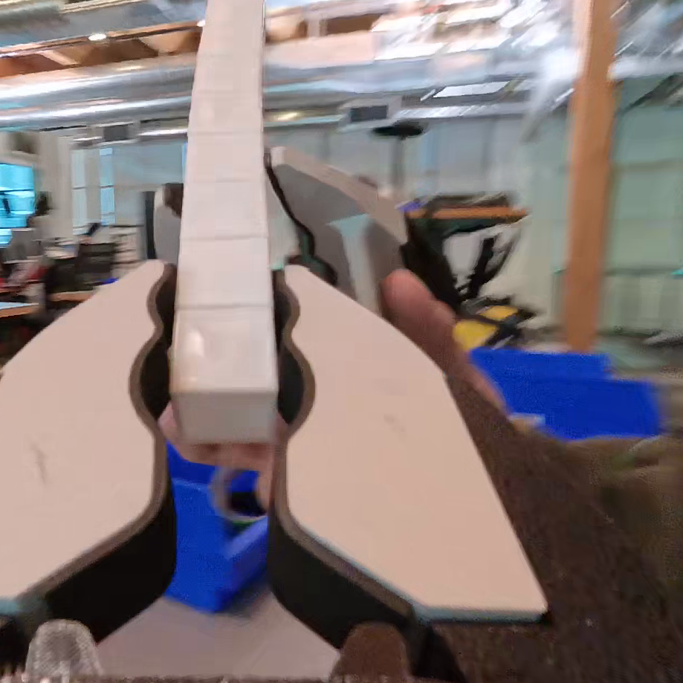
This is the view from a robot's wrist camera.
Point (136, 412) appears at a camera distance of 8.2 cm.
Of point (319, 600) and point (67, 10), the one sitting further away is point (67, 10).
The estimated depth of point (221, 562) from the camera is 41.8 cm.
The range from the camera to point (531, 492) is 8.2 cm.
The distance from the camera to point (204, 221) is 13.4 cm.
